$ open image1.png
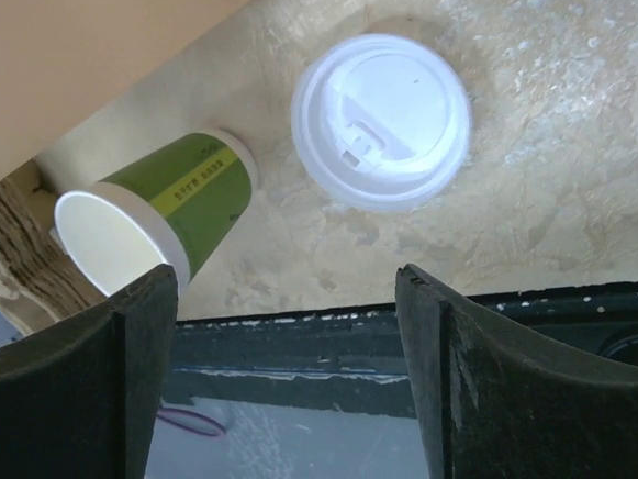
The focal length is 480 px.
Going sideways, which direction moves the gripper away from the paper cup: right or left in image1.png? Right.
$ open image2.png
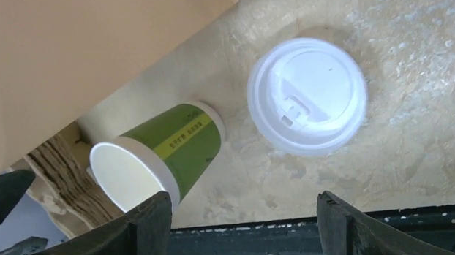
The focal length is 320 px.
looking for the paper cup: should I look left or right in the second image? Left.
